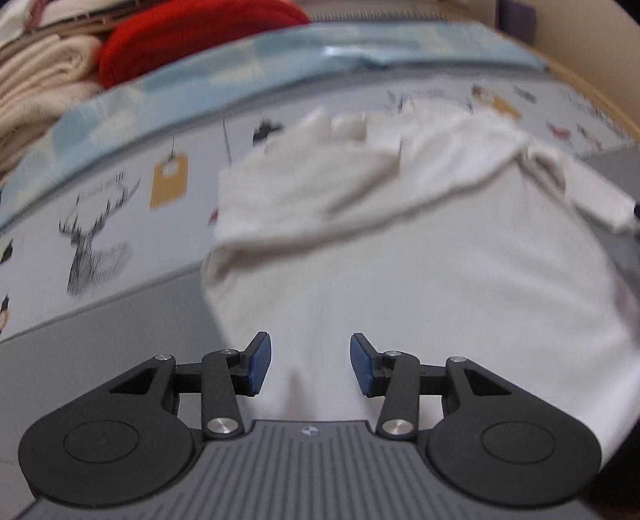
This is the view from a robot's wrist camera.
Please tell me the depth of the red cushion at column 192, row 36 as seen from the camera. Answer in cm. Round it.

Roughly 52 cm.

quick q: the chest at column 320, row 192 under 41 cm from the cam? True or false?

True

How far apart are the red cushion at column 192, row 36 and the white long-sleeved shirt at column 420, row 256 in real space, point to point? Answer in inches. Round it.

Around 29 in, point to point.

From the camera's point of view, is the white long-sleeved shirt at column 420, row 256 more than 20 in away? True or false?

False

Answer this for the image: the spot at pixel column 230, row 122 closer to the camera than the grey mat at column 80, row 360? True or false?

False

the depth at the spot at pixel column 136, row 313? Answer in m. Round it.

Depth: 0.29 m.

